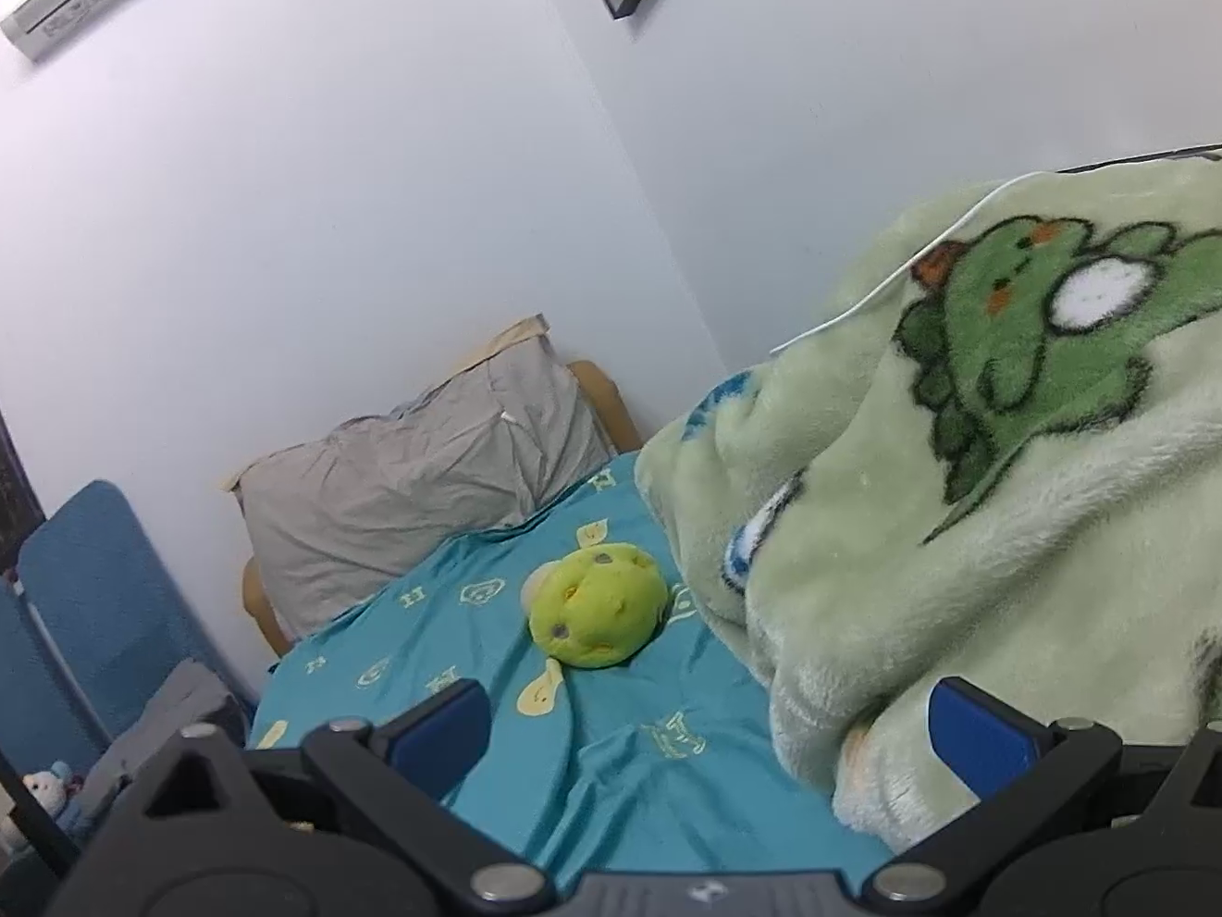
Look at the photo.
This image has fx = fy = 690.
> Taking min over x of the image's centre point and the grey pillow near [341, 513], which would be picked, the centre or the object?
the object
> To protect a centred gripper from the grey pillow near [341, 513], on which side should a bumper pad go, right or left?
left
